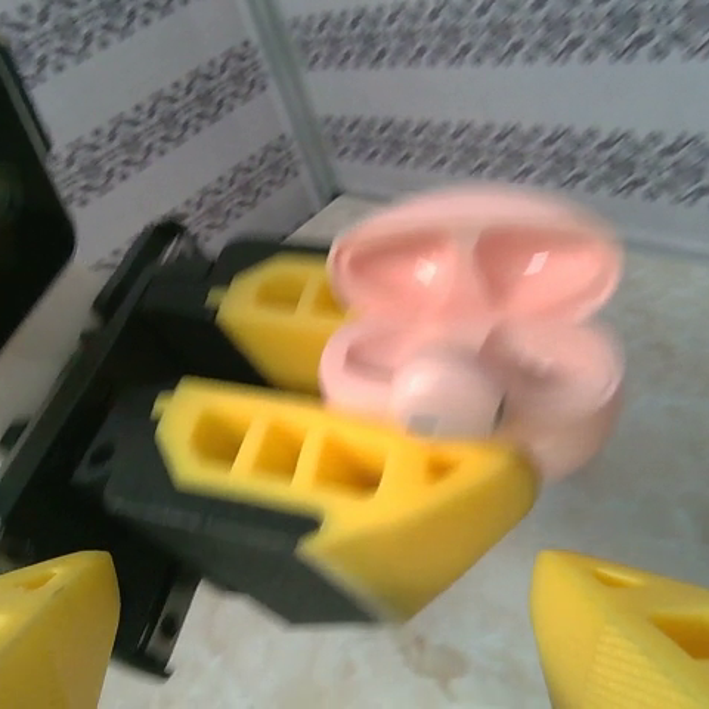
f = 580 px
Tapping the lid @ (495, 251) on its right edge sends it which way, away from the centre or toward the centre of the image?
Toward the centre.
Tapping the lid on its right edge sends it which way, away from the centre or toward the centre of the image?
Toward the centre.
